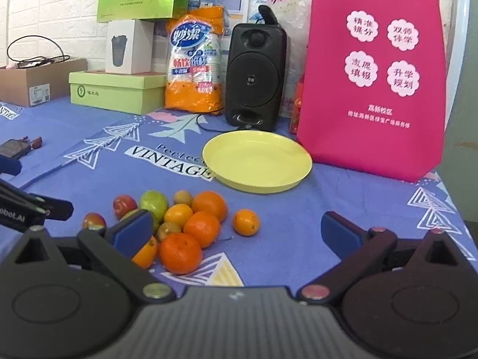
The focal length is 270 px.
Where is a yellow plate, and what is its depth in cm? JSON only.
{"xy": [255, 162], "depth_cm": 47.5}
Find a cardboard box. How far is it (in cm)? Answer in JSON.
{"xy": [32, 86], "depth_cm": 63.2}
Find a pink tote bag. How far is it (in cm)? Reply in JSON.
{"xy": [373, 101], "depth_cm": 46.0}
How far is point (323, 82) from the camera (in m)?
0.472
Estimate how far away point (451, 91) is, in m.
0.515
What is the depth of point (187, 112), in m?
0.672
